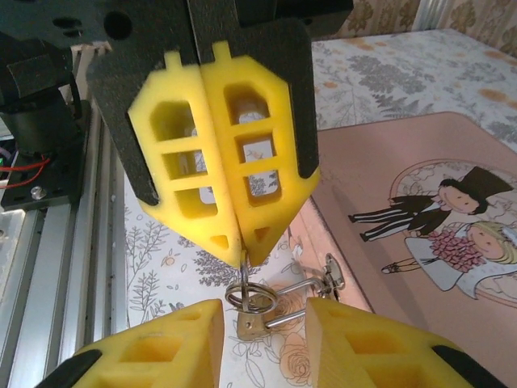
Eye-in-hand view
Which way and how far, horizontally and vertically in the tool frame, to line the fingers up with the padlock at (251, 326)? left 0.3 in; down 4.0 in
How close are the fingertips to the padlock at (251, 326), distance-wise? roughly 5.3 in
